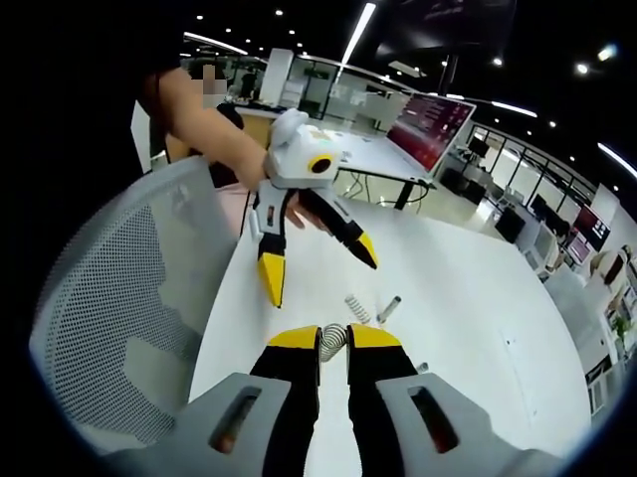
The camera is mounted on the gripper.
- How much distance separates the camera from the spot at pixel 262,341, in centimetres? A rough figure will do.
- 23cm
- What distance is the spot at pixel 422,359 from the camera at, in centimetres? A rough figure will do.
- 26cm
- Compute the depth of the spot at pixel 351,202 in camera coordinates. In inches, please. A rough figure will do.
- 24in
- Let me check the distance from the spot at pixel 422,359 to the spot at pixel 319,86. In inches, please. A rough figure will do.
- 240in
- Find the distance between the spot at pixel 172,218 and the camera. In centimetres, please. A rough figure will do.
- 22cm
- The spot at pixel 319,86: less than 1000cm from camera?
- yep
